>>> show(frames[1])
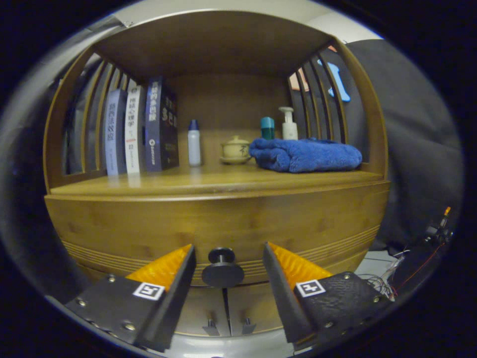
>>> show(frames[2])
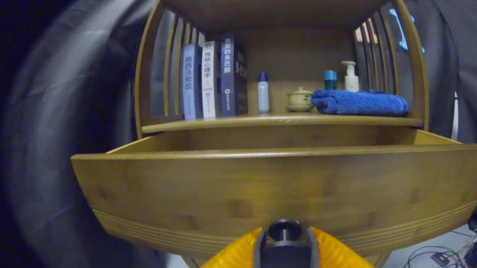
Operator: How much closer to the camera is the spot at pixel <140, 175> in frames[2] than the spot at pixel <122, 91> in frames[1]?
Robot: 103 mm
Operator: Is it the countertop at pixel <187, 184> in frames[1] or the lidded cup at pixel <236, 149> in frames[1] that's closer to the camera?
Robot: The countertop
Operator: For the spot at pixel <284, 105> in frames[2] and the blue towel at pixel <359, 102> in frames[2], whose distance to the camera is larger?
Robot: The spot at pixel <284, 105> in frames[2]
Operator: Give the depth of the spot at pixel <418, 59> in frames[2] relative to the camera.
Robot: 212 mm
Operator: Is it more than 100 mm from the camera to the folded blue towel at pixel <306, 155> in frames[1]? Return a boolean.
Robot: True
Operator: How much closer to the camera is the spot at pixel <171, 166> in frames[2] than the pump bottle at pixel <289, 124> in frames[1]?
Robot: 276 mm
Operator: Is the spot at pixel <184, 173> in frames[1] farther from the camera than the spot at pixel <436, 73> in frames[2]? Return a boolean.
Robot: False
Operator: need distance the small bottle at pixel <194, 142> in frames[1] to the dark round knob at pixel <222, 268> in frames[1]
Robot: 361 mm
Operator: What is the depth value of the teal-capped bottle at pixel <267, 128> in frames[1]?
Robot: 420 mm
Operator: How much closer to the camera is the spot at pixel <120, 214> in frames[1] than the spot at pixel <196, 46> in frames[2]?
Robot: 359 mm
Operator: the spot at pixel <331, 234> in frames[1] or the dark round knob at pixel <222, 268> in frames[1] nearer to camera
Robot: The dark round knob at pixel <222, 268> in frames[1]
